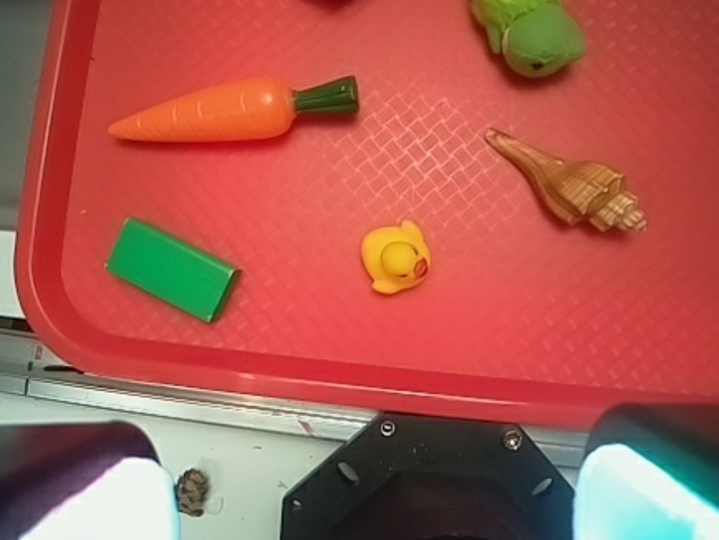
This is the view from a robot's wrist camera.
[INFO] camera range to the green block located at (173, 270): 27.0 centimeters
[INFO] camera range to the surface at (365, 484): 26.1 centimeters
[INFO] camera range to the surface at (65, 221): 28.6 centimeters
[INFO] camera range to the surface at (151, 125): 27.0 centimeters
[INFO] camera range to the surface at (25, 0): 31.1 centimeters
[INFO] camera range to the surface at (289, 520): 26.2 centimeters
